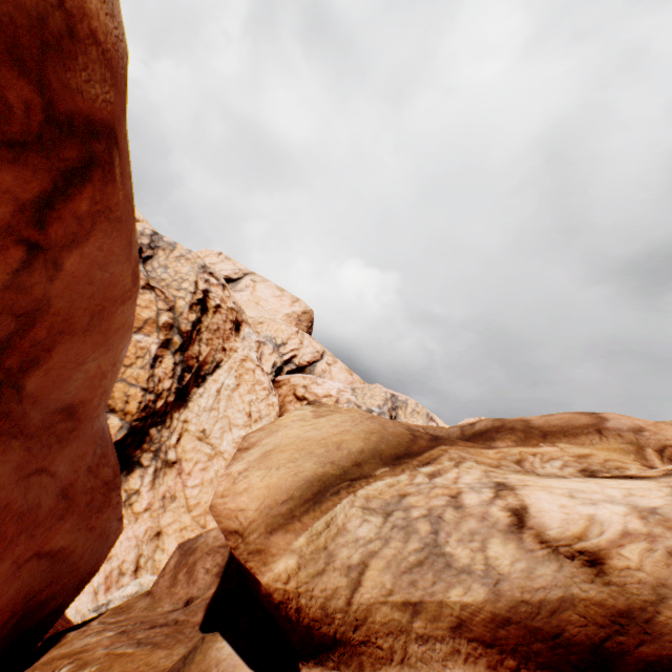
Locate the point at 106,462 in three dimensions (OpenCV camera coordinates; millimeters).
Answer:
(-4516, 2490, 6613)

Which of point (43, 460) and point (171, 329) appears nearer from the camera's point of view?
point (43, 460)

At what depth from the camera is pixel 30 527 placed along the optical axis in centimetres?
442

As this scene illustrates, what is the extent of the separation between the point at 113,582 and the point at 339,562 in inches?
863

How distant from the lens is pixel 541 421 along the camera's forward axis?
6945 mm

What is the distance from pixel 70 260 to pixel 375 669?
5136 mm

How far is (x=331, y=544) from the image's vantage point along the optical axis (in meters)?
3.17

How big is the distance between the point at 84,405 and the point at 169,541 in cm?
2146

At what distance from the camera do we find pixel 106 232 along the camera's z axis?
13.6ft

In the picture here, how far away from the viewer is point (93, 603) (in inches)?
647

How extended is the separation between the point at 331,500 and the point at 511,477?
2651 millimetres

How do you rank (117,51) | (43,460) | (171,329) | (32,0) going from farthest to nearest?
(171,329) → (43,460) → (117,51) → (32,0)

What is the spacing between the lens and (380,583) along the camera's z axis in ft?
9.89

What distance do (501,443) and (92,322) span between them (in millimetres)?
7143

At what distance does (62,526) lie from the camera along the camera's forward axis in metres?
5.29

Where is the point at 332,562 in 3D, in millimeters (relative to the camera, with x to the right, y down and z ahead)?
(-34, 2078, 3086)

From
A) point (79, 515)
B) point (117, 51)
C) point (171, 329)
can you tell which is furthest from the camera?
point (171, 329)

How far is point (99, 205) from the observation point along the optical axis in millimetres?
3873

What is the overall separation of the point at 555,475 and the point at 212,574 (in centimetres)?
592

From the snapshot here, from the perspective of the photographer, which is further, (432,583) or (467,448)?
(467,448)

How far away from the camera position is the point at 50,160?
317 cm

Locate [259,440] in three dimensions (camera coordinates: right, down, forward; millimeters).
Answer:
(-1137, 1561, 5020)

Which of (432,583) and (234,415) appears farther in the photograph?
(234,415)
